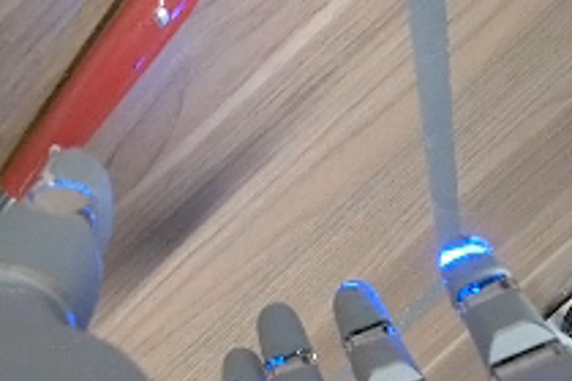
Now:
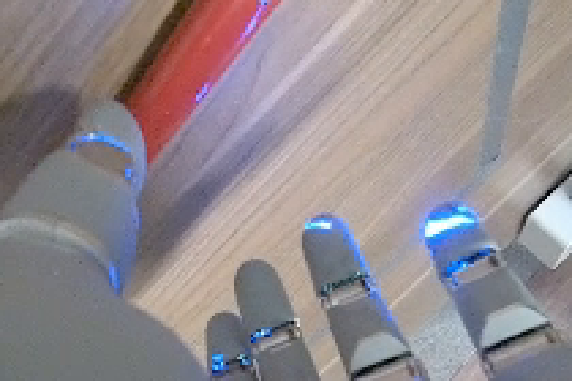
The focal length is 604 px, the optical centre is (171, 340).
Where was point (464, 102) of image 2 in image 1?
[405, 189]
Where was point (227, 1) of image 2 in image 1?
[136, 20]
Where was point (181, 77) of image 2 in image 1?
[97, 78]
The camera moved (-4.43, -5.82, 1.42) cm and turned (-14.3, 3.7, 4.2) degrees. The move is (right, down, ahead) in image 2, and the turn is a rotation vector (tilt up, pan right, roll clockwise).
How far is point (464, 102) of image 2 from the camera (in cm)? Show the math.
Same point in image 1: (405, 189)
Lens distortion: small, but non-square pixels can throw off triangulation
Estimated depth ≈ 29.5 cm
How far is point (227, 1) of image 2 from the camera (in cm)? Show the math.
Same point in image 1: (136, 20)
Lens distortion: small, but non-square pixels can throw off triangulation
Estimated depth ≈ 14.2 cm
